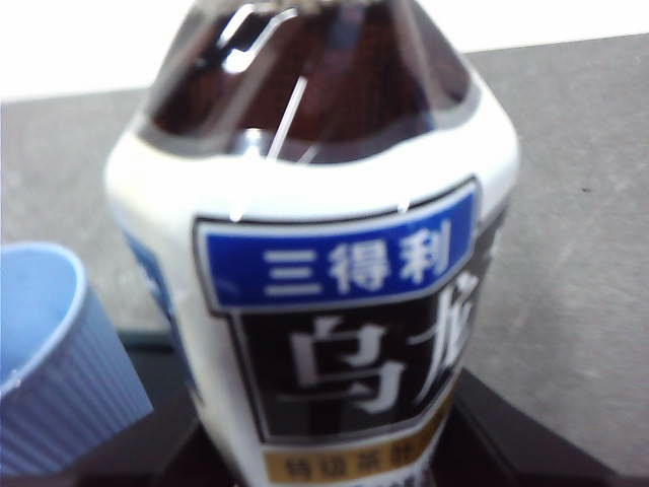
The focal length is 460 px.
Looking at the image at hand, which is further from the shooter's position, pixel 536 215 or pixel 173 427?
pixel 536 215

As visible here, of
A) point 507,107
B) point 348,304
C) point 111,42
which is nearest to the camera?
point 348,304

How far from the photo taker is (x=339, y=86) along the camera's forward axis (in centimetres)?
7.3

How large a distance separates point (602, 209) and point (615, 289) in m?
0.08

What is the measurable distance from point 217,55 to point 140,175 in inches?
0.94

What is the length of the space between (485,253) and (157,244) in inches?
7.52

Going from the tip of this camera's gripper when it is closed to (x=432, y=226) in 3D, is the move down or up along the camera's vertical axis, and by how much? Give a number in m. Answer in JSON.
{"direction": "up", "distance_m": 0.034}

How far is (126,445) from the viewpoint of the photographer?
0.07 metres

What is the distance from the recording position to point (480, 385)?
0.309 feet

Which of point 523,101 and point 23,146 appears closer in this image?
point 523,101

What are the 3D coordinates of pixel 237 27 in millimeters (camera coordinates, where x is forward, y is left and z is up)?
(79, 16, 37)

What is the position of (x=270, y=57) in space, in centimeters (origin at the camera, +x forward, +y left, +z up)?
(7.3, 1.0, 2.9)

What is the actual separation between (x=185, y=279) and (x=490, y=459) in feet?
0.18

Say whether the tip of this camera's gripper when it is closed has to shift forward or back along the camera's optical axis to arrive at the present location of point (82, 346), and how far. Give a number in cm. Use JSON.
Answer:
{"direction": "forward", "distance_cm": 2.0}

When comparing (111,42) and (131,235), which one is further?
(111,42)

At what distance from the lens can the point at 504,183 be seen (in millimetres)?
346

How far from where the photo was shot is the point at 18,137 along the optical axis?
570mm

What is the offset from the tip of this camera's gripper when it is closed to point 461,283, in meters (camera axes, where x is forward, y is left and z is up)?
(0.024, -0.041, 0.016)

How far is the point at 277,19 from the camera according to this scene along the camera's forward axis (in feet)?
0.26

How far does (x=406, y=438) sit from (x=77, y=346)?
111mm

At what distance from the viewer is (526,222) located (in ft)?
1.04

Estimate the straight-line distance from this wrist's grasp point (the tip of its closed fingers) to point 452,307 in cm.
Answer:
3.4

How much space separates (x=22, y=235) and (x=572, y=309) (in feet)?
1.40

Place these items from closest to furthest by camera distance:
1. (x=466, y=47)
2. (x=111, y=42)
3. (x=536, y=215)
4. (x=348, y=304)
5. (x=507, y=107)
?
(x=348, y=304) < (x=536, y=215) < (x=507, y=107) < (x=466, y=47) < (x=111, y=42)

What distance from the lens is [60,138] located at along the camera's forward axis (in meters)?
0.55

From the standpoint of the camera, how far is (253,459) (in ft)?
0.24

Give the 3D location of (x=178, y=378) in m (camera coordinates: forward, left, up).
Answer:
(0.257, 0.086, -0.077)
